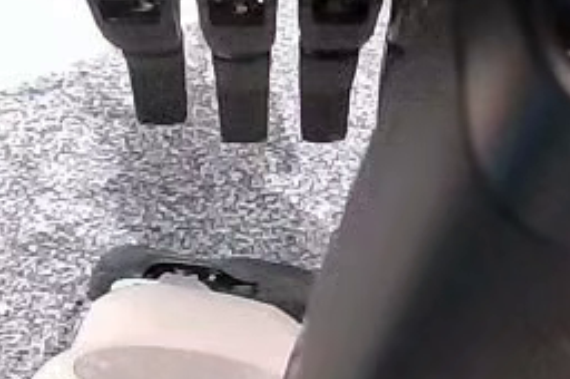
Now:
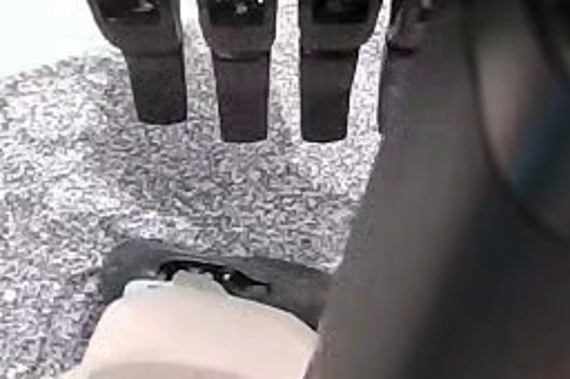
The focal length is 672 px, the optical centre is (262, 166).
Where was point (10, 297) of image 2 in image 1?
[2, 310]
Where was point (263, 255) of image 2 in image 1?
[249, 254]
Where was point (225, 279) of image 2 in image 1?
[211, 280]
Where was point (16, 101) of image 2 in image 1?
out of view
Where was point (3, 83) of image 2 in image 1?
out of view
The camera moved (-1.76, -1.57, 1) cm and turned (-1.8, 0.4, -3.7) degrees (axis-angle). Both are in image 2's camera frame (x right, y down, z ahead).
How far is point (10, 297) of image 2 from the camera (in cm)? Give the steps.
Match in image 1: (2, 310)
Lens distortion: small
Corrected for the turn = (2, 310) rotated by (1.8, -0.4, 3.7) degrees = (-10, 271)
Disparity in y = 271 - 297 = -26 px
Pixels from centre = 271 - 166 = 105 px
Depth = (focal length * move down - pixels from centre * move ahead) / disparity = (672 * (-1.57) - 105 * 1) / (-26) = (-1055.04 - 105) / (-26) = -1160.04 / (-26) = 44.6 cm
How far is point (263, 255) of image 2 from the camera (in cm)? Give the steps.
Match in image 1: (249, 254)
Lens distortion: small
Corrected for the turn = (249, 254) rotated by (1.8, -0.4, 3.7) degrees = (239, 231)
Disparity in x = 239 - 263 = -24 px
Pixels from centre = 239 - 262 = -23 px
Depth = (focal length * move right - pixels from centre * move ahead) / disparity = (672 * (-1.76) - (-23) * 1) / (-24) = (-1182.72 - (-23)) / (-24) = -1159.72 / (-24) = 48.3 cm
